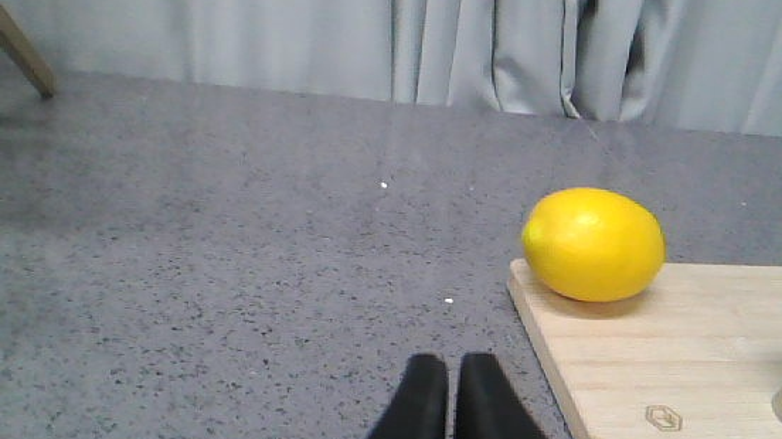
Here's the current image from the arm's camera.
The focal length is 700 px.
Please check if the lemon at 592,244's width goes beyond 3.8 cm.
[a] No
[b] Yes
b
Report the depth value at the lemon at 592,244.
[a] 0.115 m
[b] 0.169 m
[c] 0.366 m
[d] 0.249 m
c
